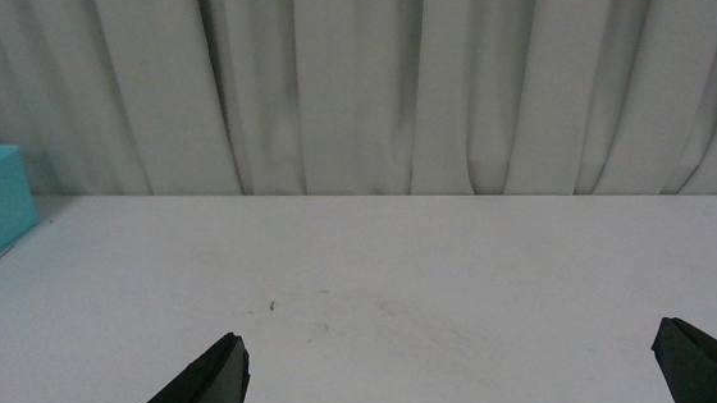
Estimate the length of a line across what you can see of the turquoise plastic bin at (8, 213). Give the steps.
Actual span ≈ 11.8 cm
Edge pixels: (7, 146), (7, 244)
Span in the image = 244 - 146 = 98 px
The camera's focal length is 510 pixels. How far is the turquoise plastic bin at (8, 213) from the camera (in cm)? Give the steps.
Distance = focal length × actual span / span in the image = 510 × 11.8 / 98 = 61.4 cm
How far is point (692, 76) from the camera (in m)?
0.576
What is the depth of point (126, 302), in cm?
52.6
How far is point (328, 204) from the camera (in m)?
0.707
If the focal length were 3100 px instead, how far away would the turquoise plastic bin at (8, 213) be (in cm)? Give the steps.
Distance = focal length × actual span / span in the image = 3100 × 11.8 / 98 = 373.3 cm
